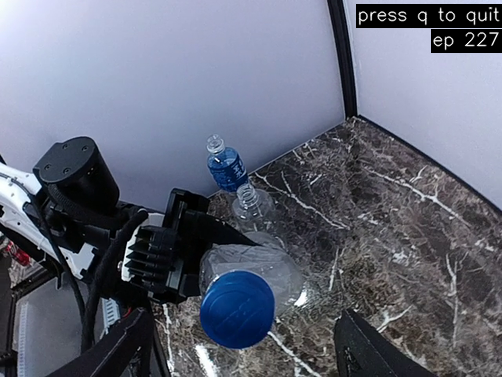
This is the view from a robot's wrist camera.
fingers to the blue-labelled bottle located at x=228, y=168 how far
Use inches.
16.0 in

